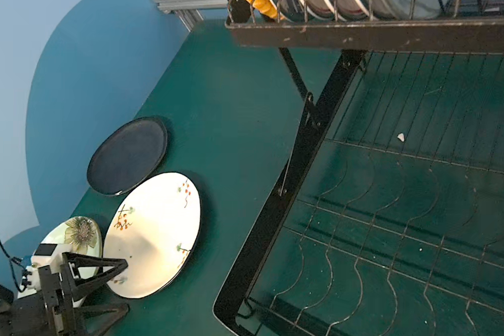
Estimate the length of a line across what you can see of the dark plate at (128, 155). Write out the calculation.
Real span: about 18.4 cm
Opposite edges: (93, 188), (164, 125)
Apparent span = sqrt((164 - 93)^2 + (188 - 125)^2) = 95 px
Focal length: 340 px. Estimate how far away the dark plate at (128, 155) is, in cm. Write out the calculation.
Depth = focal length * real span / apparent span = 340 * 18.4 / 95 = 65.9 cm
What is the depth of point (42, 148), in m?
0.664
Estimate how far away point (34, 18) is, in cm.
60.6
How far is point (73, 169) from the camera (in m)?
0.714
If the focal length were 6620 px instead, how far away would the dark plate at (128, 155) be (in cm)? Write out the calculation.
Depth = focal length * real span / apparent span = 6620 * 18.4 / 95 = 1282.2 cm
